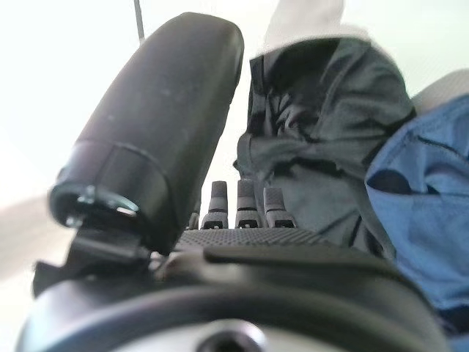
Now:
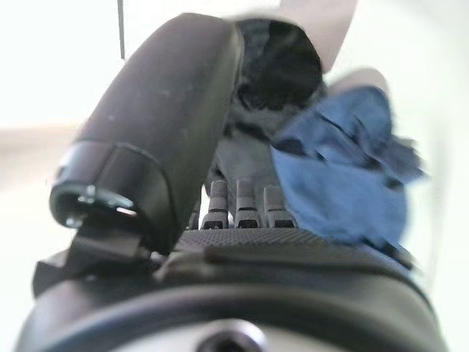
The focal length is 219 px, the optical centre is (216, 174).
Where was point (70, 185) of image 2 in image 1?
on the gripper
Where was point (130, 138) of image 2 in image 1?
on the gripper
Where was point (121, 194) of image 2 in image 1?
on the gripper
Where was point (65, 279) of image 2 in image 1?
on the gripper
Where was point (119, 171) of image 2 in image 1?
on the gripper
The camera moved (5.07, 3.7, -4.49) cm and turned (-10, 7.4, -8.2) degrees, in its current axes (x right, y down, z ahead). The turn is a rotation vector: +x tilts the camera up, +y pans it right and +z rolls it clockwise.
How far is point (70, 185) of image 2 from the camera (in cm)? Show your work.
Match in image 1: it moves with the camera, so can't triangulate
Estimated depth ≈ 5.2 cm
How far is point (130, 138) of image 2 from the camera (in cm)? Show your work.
Match in image 1: it moves with the camera, so can't triangulate
Estimated depth ≈ 5.6 cm
